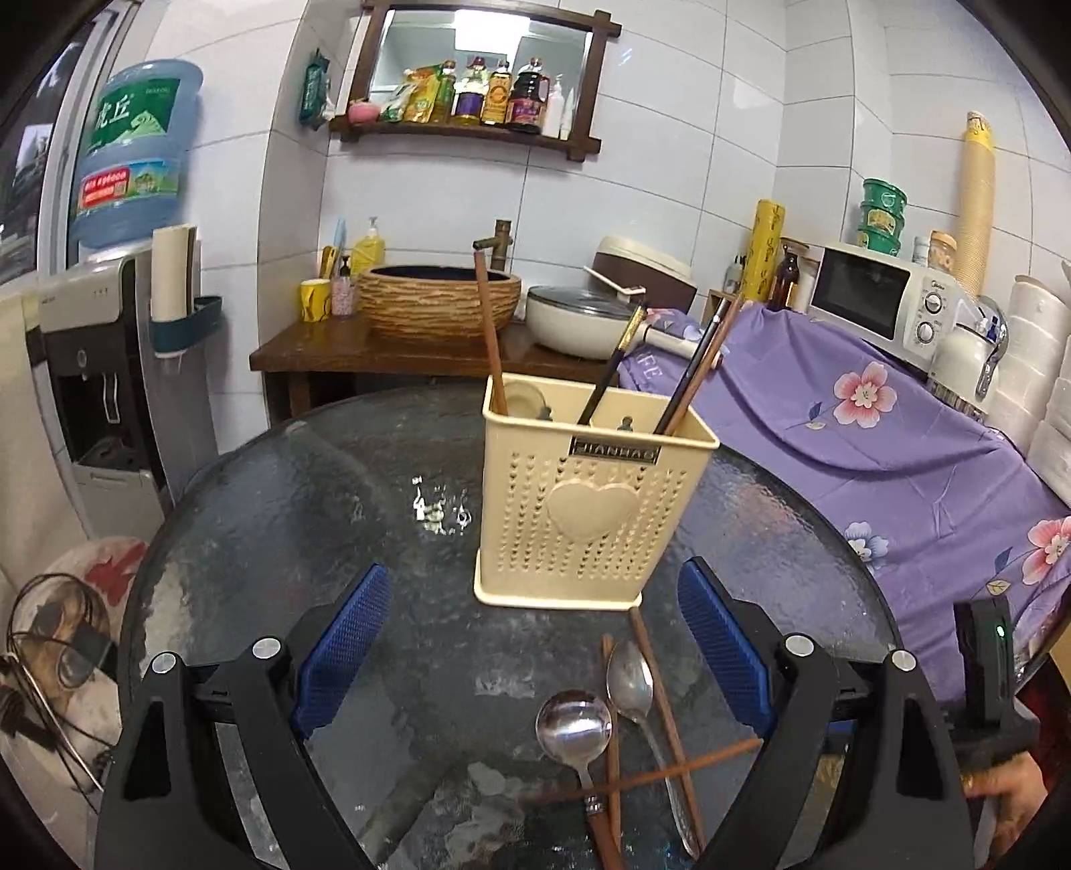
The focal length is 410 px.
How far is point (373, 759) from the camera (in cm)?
17.1
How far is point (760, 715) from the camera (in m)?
0.061
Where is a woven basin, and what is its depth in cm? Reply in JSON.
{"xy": [436, 302], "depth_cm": 74.9}
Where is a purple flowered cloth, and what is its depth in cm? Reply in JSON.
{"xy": [871, 436], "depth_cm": 62.9}
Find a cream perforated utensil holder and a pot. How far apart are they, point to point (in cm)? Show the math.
Cream perforated utensil holder: pixel (593, 509), depth: about 24.9 cm
Pot: pixel (583, 322), depth: about 80.7 cm
Difference in the image plane: about 30.4 cm
Depth difference = 80.7 - 24.9 = 55.8 cm
Distance = sqrt(difference in the image plane^2 + depth difference^2) = sqrt(30.4^2 + 55.8^2) = 63.5 cm
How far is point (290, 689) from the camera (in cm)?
6.1
